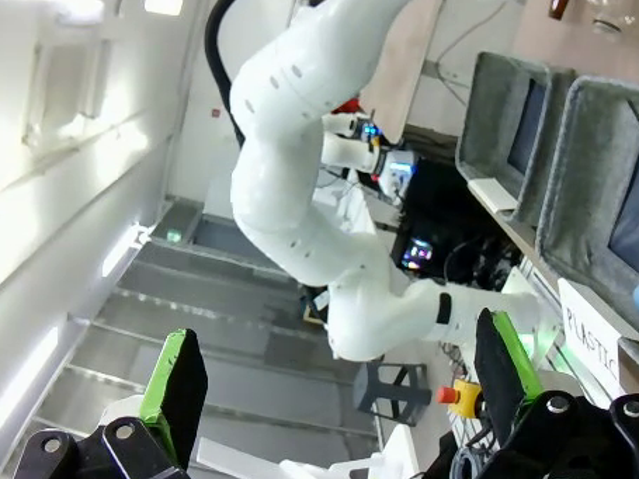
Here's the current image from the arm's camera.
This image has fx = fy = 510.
I'd like the distance from the camera to point (274, 395).
Answer: about 13.6ft
Find the difference in distance from the camera, point (270, 434) versus point (16, 134).
Answer: about 4.4ft
Compute the norm of the vector from point (273, 20) to point (33, 191).
Answer: about 11.9ft
Which is nearer to us in this shot, point (33, 191) or point (273, 20)?
Answer: point (33, 191)
So how far is point (516, 190) from point (24, 405)?
Answer: about 11.0ft
How far off is point (24, 405) from whoever took this picture?
Answer: about 9.6ft
